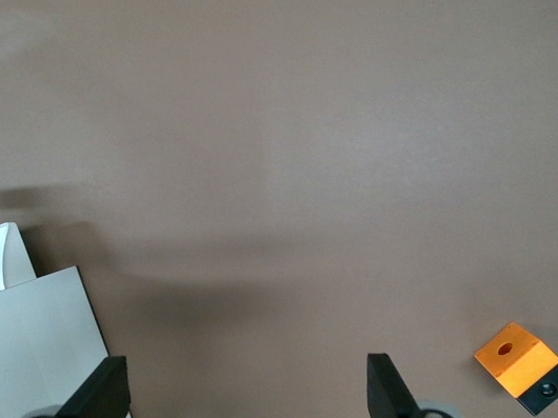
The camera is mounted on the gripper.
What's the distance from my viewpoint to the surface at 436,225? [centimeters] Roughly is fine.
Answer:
56 centimeters
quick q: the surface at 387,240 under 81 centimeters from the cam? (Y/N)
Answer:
Y
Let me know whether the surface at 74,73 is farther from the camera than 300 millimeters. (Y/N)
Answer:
Y
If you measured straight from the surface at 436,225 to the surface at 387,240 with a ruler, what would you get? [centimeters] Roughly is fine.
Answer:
7 centimeters
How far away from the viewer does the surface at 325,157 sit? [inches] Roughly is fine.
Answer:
23 inches
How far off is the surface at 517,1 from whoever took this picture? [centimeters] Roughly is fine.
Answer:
54 centimeters
